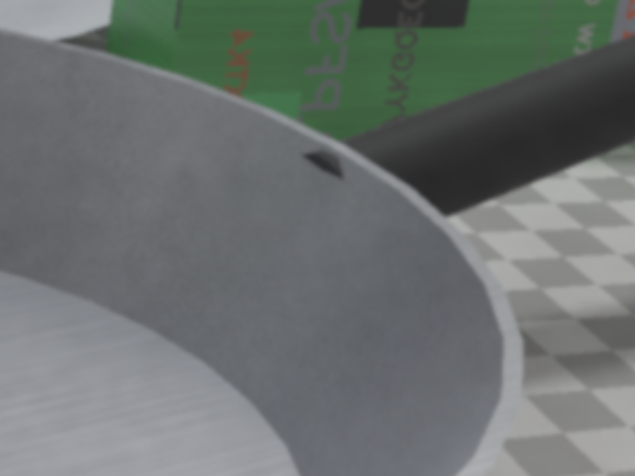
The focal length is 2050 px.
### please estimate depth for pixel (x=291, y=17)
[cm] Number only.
49.6

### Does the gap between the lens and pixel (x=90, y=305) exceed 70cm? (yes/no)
No.

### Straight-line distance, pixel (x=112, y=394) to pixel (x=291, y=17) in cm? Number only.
14.9

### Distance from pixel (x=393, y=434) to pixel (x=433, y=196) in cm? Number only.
7.3

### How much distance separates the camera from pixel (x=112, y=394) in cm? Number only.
37.5

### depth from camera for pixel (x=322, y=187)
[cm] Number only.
38.9

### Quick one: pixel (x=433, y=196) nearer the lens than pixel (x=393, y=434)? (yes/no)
No.

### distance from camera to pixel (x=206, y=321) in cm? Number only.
39.5

